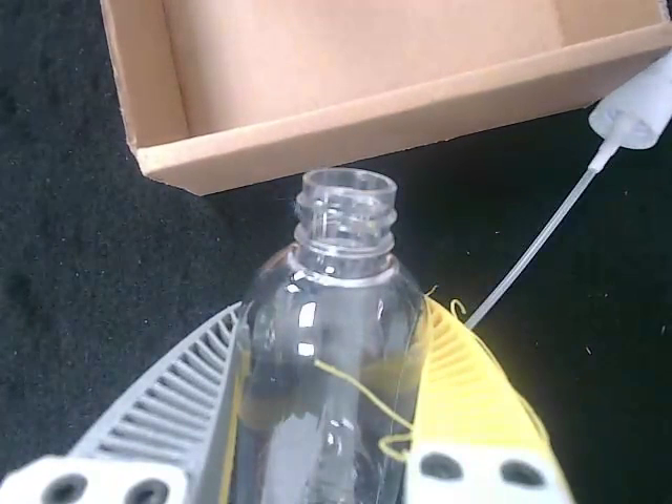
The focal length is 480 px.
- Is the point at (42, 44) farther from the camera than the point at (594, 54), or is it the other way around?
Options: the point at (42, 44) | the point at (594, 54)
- the point at (42, 44)
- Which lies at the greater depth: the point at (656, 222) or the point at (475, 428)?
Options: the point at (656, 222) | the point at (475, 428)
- the point at (656, 222)
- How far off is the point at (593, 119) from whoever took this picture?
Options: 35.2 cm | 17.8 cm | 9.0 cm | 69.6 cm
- 17.8 cm
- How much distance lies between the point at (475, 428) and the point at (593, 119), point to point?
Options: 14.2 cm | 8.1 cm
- 14.2 cm
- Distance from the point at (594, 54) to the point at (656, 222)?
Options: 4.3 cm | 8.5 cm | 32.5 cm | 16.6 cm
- 8.5 cm
